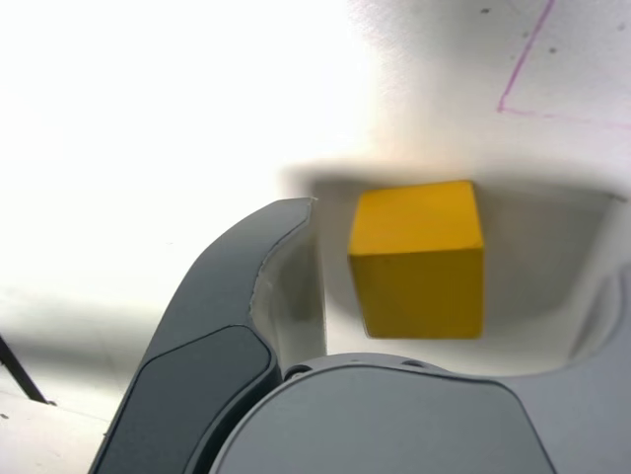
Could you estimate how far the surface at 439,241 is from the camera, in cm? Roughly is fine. 11 centimeters
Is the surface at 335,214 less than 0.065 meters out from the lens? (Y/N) N
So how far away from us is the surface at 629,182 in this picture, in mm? 130 millimeters
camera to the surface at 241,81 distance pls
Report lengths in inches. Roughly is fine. 5 inches
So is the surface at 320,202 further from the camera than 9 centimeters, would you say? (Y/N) Y
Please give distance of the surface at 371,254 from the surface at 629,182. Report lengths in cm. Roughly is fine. 9 centimeters
